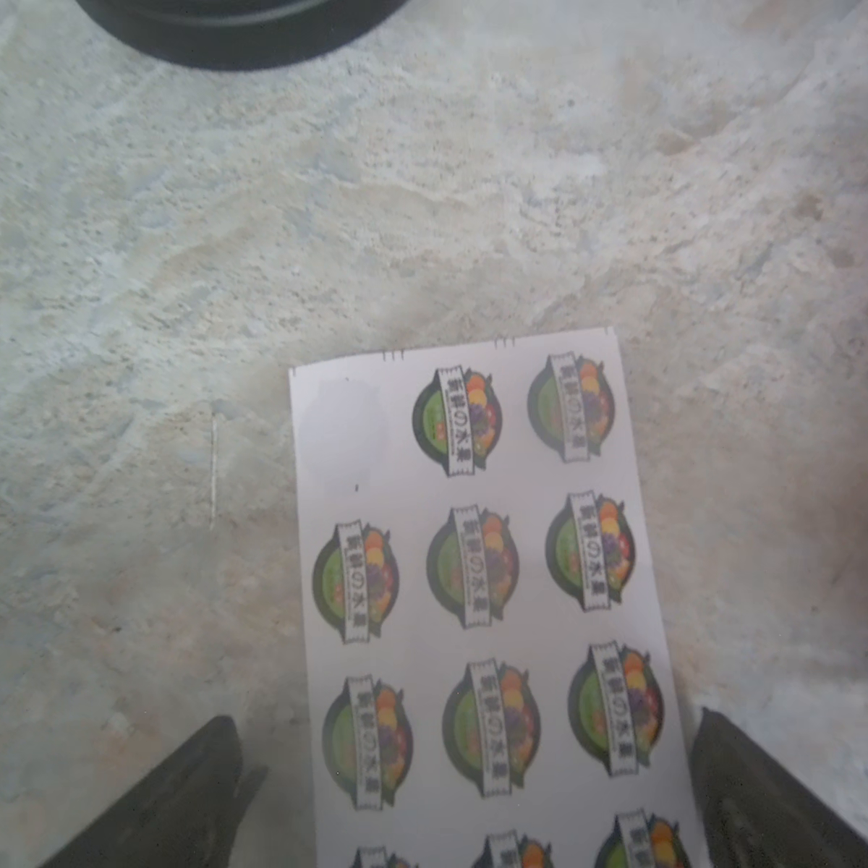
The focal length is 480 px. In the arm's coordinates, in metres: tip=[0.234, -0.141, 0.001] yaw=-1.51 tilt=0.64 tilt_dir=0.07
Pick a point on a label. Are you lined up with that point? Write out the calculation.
Label: pixel (623, 757)
Where the gripper would land if lowered straight down: (466, 729)
Offset right in the image ≈ 0.029 m
Offset up in the image ≈ -0.004 m
Image right, in the arm's axes = (cos(yaw), sin(yaw)) = (cos(-1.51), sin(-1.51)) = (0.061, -0.998)
Image up, in the arm's axes = (-sin(yaw), cos(yaw)) = (0.998, 0.061)
Move = offset right · image right + offset up · image up = 0.029 · (0.061, -0.998) + (-0.004) · (0.998, 0.061) = (-0.002, -0.029) m
New position = tip + move = (0.234, -0.141) + (-0.002, -0.029) = (0.232, -0.170) m
Length of the move = √((-0.002)² + (-0.029)²) = 0.029 m
Lined up (within 0.02 m)? 0.029 ≥ 0.02, so no
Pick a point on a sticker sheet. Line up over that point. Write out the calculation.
Sticker sheet: pixel (498, 739)
Where the gripper would land if lowered straight down: (466, 729)
Offset right in the image ≈ 0.006 m
Offset up in the image ≈ 0.000 m
Image right, in the arm's axes = (cos(yaw), sin(yaw)) = (cos(-1.51), sin(-1.51)) = (0.061, -0.998)
Image up, in the arm's axes = (-sin(yaw), cos(yaw)) = (0.998, 0.061)
Move = offset right · image right + offset up · image up = 0.006 · (0.061, -0.998) + 0.000 · (0.998, 0.061) = (0.000, -0.006) m
New position = tip + move = (0.234, -0.141) + (0.000, -0.006) = (0.234, -0.147) m
Length of the move = √(0.000² + (-0.006)²) = 0.006 m
Lined up before moving (within 0.02 m)? 0.006 < 0.02, so yes
